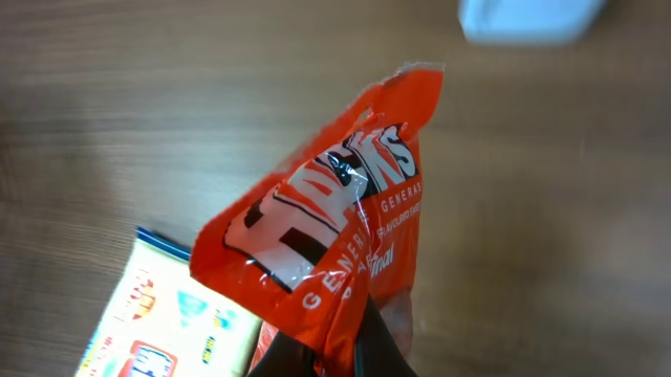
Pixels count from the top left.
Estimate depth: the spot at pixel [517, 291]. 234 mm.
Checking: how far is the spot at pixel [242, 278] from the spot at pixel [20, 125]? 457 mm.
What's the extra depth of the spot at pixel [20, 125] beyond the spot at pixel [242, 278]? 306 mm.
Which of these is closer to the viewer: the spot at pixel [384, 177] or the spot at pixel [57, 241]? The spot at pixel [384, 177].
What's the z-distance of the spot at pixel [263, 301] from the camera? 64 mm.
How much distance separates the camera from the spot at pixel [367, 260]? 79 mm.
